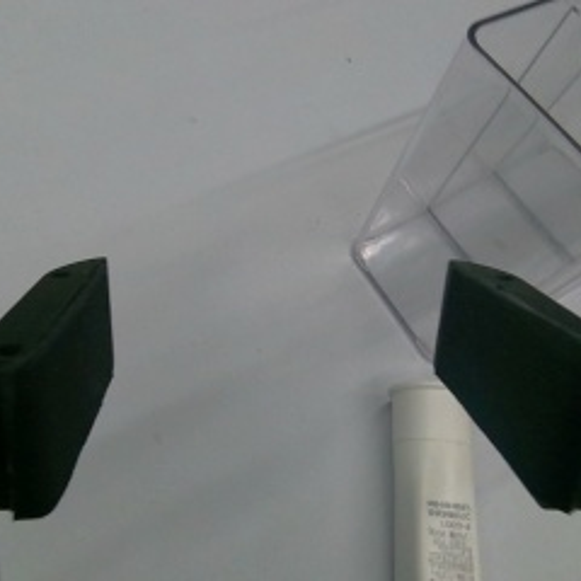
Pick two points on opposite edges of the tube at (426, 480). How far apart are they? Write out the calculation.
True size ≈ 2.4 cm
Endpoints: (394, 481), (473, 480)
Apparent size = sqrt((473 - 394)^2 + (481 - 480)^2) = 79 px
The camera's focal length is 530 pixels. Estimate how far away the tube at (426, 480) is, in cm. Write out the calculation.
Depth = focal length * true size / apparent size = 530 * 2.4 / 79 = 16.1 cm
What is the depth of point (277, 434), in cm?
18.0
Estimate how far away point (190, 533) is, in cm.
16.4
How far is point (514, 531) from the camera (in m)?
0.17
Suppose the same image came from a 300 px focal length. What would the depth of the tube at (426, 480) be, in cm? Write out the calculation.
Depth = focal length * true size / apparent size = 300 * 2.4 / 79 = 9.1 cm
